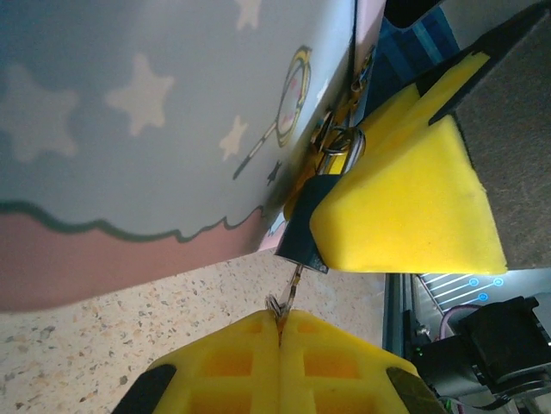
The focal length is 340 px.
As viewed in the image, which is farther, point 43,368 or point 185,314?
point 185,314

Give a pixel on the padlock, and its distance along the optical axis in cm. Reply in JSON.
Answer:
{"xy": [299, 243], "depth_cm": 8.5}

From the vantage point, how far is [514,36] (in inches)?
3.02

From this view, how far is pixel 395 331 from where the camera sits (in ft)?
1.412

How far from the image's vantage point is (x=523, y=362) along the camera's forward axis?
12.94 inches

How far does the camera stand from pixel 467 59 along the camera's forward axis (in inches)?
3.59

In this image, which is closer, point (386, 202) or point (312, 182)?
point (386, 202)

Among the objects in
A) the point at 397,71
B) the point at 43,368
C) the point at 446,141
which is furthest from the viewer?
the point at 397,71

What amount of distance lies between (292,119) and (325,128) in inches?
1.14

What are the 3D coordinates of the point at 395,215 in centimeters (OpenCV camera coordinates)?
(2.6, 0.2, 7.3)

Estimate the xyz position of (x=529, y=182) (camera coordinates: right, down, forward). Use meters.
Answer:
(0.056, -0.005, 0.073)

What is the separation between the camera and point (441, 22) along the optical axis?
563 millimetres

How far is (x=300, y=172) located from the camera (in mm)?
95

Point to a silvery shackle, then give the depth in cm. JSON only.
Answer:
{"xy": [343, 145], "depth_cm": 10.0}

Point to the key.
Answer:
[294, 282]

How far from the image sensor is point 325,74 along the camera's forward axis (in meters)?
0.071

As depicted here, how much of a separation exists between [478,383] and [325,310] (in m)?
0.209

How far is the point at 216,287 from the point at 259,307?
0.135ft

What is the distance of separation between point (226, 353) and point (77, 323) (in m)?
0.098

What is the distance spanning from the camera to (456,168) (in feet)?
0.227
